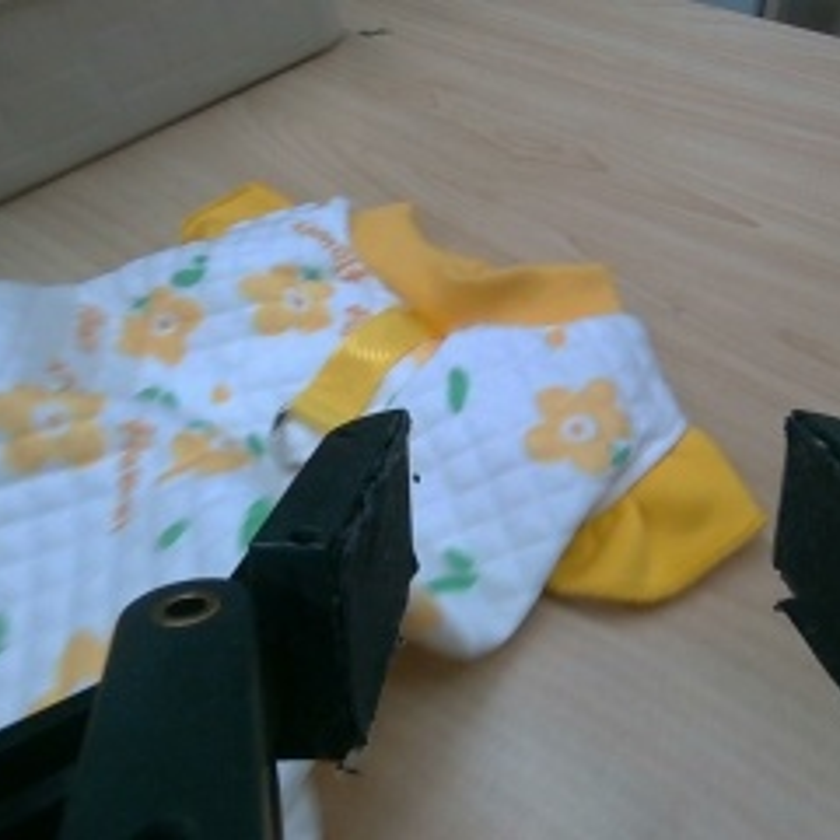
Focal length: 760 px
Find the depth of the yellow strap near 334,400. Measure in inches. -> I'd estimate 8.7 in.
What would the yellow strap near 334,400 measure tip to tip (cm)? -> Roughly 4.6 cm at its longest.
